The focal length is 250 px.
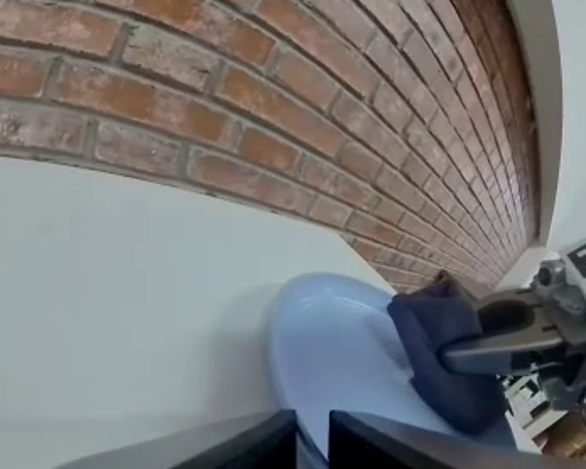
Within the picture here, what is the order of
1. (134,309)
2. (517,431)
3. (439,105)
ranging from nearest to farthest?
(134,309), (517,431), (439,105)

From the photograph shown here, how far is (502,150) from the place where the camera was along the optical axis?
73.6 cm

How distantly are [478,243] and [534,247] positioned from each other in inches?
66.43

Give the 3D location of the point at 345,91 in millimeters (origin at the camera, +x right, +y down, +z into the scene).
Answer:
(82, -239, 406)

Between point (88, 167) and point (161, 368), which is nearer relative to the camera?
point (161, 368)

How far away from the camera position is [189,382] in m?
0.129

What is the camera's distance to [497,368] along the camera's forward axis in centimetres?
14.6

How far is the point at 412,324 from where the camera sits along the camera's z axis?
0.652 ft

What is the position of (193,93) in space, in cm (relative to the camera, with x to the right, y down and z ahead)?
(-12.8, -18.5, 31.5)

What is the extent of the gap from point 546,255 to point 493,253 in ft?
4.214

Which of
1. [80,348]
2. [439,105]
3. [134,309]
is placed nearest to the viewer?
[80,348]

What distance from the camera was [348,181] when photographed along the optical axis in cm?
51.4

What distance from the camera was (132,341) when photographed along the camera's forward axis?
0.438ft

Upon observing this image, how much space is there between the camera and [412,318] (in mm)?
200

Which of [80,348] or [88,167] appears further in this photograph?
[88,167]

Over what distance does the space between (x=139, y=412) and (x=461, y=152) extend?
83.1 cm

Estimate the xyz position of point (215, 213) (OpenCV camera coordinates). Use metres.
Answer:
(-0.107, -0.031, 0.352)

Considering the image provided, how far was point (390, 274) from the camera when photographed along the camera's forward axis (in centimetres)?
81.4

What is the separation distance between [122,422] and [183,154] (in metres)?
0.334

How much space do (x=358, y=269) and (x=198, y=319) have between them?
0.321 metres

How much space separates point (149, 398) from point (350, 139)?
18.67 inches

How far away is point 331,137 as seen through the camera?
0.443 metres
